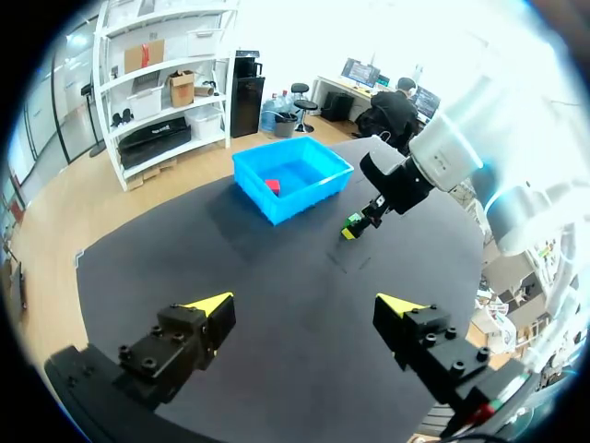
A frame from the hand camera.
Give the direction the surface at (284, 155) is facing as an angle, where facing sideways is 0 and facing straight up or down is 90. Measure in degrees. 4 deg.
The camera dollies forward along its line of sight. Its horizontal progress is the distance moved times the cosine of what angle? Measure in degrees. 49 deg.
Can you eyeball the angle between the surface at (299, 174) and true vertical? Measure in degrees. 88 deg.
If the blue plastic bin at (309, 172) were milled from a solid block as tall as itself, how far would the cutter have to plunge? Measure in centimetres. 7 cm.
